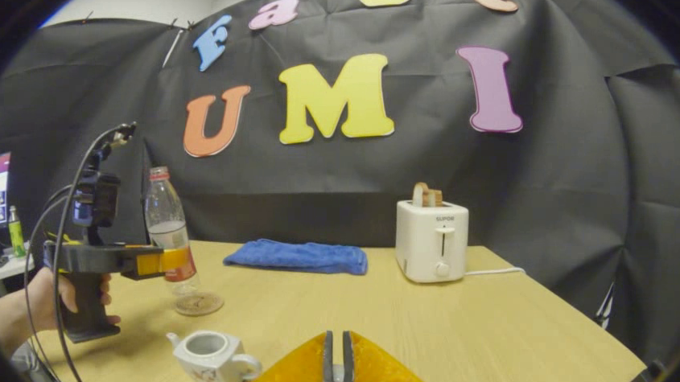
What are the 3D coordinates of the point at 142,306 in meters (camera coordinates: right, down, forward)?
(-0.367, 0.224, 0.315)

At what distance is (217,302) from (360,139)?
1.931ft

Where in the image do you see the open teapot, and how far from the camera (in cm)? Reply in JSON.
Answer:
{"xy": [212, 356], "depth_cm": 15.6}

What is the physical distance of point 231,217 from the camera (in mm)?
820

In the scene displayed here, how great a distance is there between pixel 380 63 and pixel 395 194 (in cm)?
46.4

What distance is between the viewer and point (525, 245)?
0.565m

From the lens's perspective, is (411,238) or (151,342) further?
(411,238)

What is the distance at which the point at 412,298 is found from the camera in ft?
1.290

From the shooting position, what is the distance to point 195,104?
934 mm

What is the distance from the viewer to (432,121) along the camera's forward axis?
64.0 cm

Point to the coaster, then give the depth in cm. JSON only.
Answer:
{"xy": [199, 302], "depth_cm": 36.0}

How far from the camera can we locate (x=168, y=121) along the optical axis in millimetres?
947

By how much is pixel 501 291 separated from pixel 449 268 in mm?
121

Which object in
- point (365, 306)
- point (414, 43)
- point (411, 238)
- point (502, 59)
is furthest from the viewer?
point (414, 43)

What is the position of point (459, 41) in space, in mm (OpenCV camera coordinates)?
(361, -542, 599)

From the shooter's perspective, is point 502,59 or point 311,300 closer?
point 311,300

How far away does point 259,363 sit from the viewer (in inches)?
6.73

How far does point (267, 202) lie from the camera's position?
78.6 centimetres

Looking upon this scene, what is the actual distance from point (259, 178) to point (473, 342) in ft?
2.492
